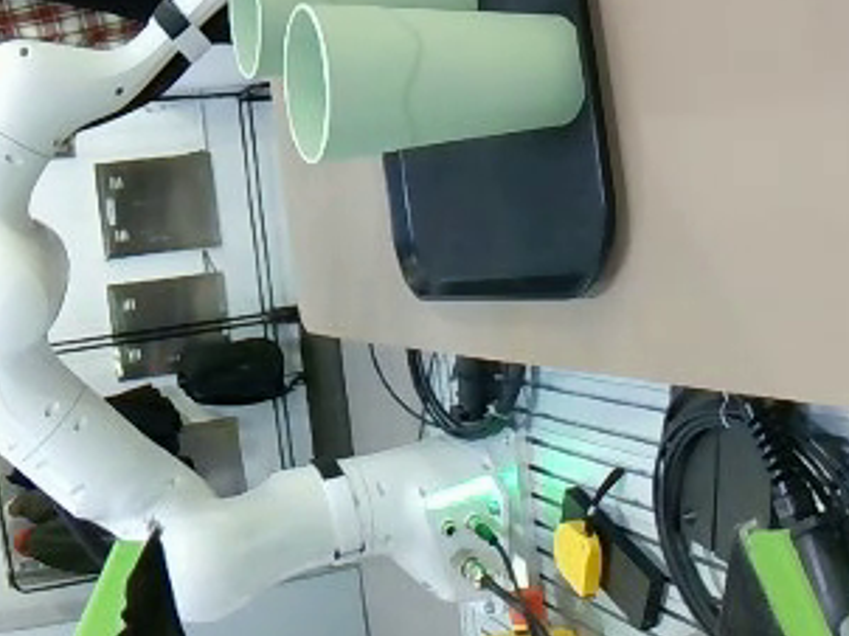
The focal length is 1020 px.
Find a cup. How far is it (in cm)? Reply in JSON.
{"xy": [378, 83], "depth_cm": 51.2}
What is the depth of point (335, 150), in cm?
52.8
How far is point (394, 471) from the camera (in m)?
1.06
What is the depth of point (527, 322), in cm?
67.9
